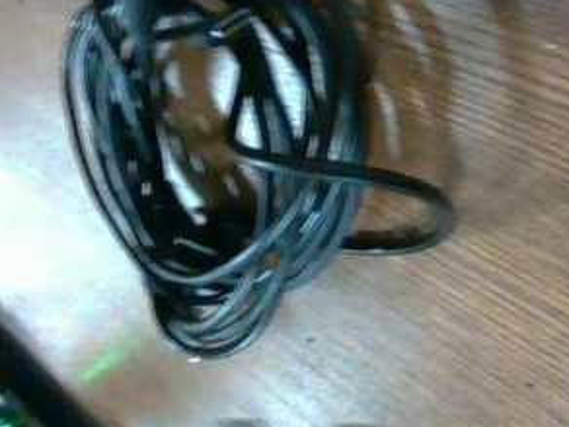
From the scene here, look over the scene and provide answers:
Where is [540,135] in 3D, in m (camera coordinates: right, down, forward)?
(0.050, -0.015, 0.121)

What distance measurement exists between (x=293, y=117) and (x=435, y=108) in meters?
0.038

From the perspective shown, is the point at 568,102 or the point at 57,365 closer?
the point at 568,102

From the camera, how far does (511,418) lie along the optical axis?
153 millimetres

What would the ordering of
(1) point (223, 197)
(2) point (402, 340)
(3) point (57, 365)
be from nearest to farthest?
(2) point (402, 340)
(1) point (223, 197)
(3) point (57, 365)

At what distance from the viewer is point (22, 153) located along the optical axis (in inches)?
12.04

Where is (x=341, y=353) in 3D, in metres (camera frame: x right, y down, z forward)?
(0.018, 0.042, 0.191)

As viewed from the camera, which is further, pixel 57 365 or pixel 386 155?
pixel 57 365

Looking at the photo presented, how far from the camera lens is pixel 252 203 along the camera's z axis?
19.3 cm

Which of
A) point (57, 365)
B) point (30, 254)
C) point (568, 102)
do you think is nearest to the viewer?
point (568, 102)

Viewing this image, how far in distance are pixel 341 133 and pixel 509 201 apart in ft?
0.129

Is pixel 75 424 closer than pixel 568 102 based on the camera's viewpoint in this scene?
No

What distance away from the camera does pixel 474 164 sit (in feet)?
0.440

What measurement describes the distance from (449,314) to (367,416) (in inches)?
2.21

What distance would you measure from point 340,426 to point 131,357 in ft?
0.449

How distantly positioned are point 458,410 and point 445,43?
0.311 feet

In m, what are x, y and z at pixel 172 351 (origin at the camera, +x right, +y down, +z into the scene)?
(-0.048, 0.059, 0.273)

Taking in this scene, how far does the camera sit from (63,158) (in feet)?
0.906

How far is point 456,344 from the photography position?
0.514ft

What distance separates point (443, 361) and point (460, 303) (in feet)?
0.067

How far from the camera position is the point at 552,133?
0.392 ft

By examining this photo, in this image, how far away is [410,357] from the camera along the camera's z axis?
170 mm

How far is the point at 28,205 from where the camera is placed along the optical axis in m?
0.327
